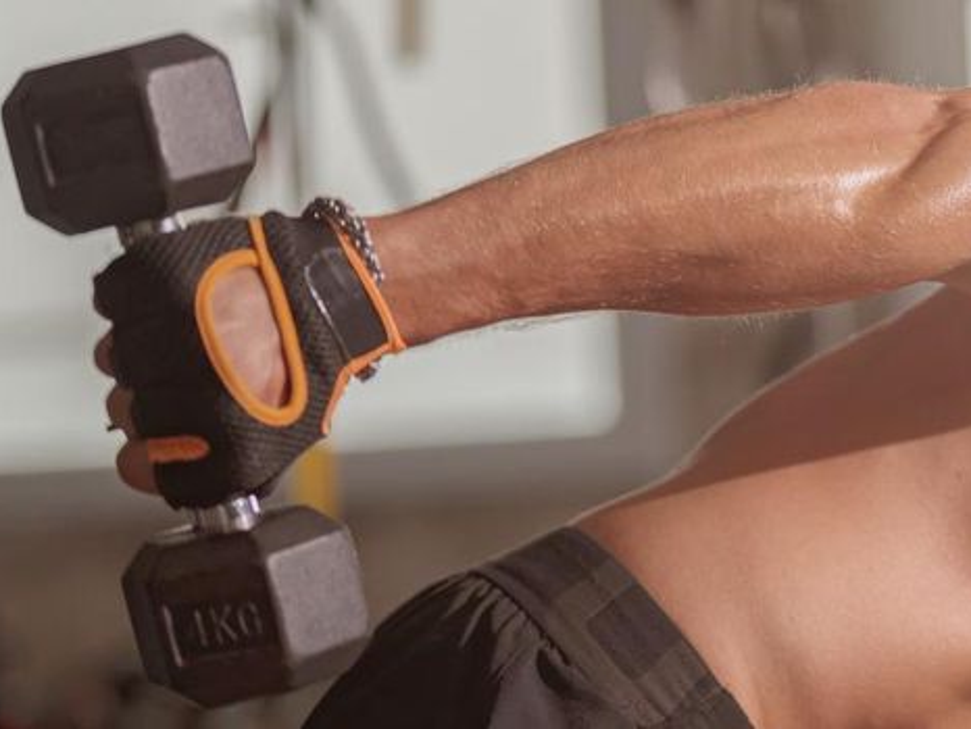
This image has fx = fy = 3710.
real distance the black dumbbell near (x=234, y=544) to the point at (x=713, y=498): 0.39 m
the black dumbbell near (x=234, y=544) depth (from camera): 1.52 m
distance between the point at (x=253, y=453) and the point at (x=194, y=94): 0.16 m
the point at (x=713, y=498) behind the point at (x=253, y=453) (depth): 0.37 m
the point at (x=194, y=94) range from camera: 1.52 m
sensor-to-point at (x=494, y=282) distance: 1.52 m
